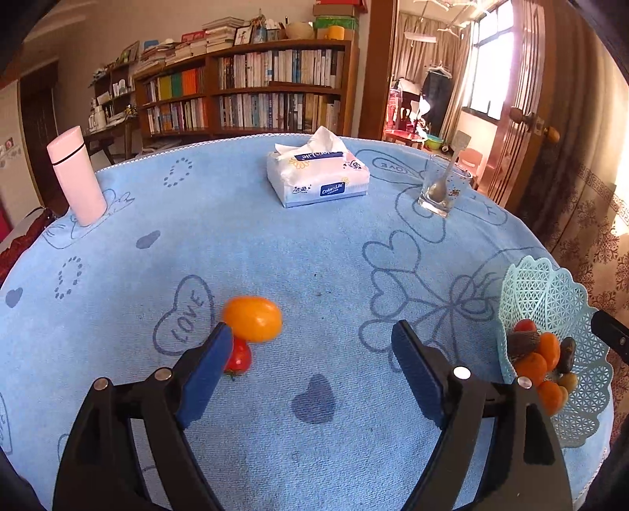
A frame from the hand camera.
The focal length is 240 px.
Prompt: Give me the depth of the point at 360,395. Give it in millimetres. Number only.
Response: 152

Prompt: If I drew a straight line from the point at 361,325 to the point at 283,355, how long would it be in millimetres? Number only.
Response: 69

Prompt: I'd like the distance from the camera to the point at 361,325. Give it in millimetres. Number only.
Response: 194

